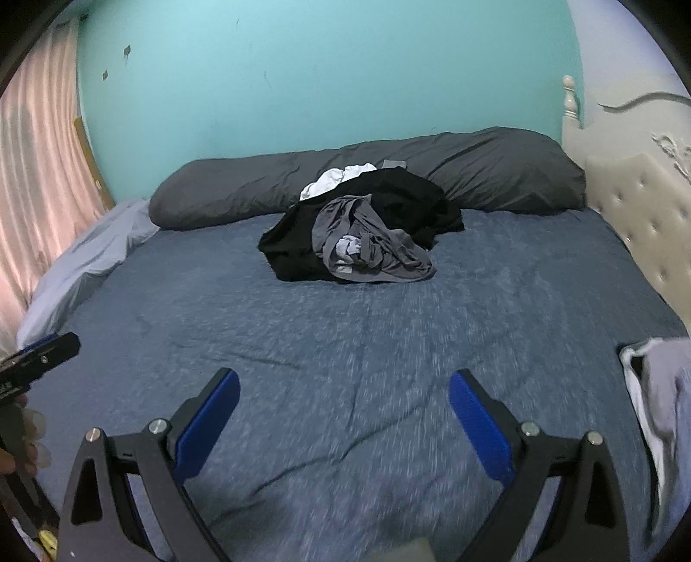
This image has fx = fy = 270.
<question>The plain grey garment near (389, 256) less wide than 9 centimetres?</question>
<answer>no</answer>
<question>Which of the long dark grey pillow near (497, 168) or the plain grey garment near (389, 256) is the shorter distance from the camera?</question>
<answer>the plain grey garment</answer>
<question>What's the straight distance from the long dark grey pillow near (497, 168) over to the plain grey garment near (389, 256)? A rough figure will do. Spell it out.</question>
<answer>fifty-one centimetres</answer>
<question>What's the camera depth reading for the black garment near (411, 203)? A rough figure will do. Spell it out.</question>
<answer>sixty-three centimetres</answer>
